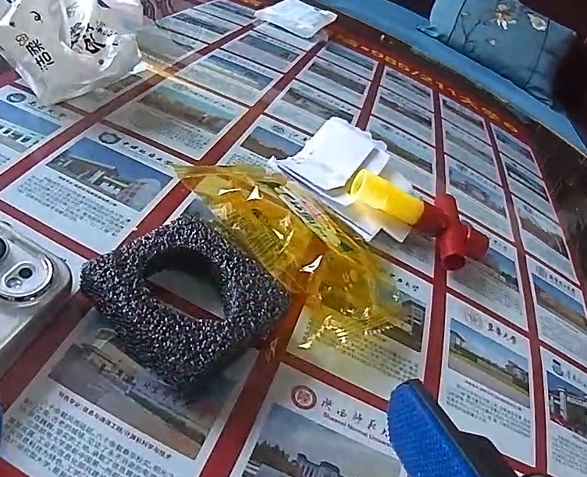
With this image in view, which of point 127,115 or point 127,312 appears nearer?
point 127,312

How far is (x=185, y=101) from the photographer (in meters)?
0.347

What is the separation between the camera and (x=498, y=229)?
38.8cm

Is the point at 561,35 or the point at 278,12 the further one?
the point at 561,35

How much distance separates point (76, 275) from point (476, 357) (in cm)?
21.9

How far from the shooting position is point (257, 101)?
1.279 ft

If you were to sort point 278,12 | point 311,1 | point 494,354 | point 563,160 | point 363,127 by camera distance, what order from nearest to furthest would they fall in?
1. point 494,354
2. point 363,127
3. point 278,12
4. point 563,160
5. point 311,1

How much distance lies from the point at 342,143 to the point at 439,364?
0.158m

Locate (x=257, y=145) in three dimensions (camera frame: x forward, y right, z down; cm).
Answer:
(33.4, -2.4, -6.5)

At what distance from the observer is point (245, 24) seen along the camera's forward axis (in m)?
0.549

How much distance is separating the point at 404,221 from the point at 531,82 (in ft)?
4.573

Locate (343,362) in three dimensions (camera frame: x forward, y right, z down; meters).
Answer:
(0.220, 0.025, 0.058)

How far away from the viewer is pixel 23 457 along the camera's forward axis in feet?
0.433

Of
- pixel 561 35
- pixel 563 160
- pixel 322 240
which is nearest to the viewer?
pixel 322 240

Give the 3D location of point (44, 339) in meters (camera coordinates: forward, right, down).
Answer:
(0.168, -0.097, 0.040)

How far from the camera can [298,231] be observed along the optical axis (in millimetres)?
239

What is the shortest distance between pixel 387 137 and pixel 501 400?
0.856 ft

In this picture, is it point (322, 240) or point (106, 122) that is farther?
point (106, 122)

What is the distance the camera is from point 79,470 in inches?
5.45

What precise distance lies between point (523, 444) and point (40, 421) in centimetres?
23.7

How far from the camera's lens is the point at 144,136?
0.967 ft

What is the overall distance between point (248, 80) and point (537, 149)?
0.463 meters

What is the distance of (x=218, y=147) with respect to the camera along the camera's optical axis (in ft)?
1.034
